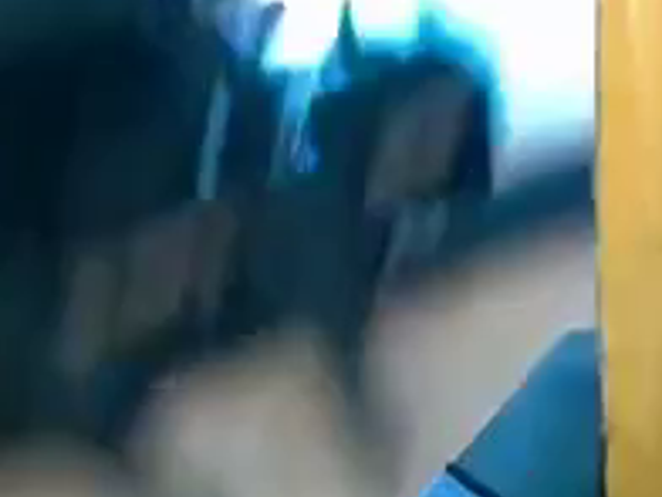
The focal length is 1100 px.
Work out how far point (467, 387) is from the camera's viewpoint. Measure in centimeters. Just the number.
46.9
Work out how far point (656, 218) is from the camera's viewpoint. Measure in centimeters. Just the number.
7.2
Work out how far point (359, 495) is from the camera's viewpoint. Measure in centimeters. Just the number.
42.7
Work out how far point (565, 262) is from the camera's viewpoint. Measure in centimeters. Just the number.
54.2
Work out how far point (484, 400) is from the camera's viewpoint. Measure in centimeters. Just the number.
45.6
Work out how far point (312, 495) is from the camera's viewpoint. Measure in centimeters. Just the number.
43.7
